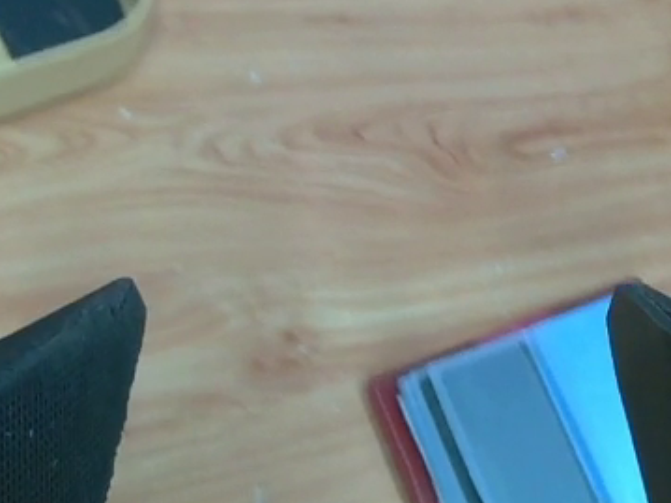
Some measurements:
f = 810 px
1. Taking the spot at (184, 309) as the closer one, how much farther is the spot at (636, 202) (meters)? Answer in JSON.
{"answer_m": 0.081}
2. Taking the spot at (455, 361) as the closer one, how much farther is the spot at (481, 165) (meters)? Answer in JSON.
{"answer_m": 0.055}
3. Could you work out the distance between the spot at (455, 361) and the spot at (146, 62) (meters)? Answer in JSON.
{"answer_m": 0.200}
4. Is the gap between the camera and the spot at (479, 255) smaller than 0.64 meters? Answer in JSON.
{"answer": true}
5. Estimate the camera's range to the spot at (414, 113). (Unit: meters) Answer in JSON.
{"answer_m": 0.411}
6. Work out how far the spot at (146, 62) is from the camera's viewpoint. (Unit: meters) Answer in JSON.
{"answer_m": 0.383}
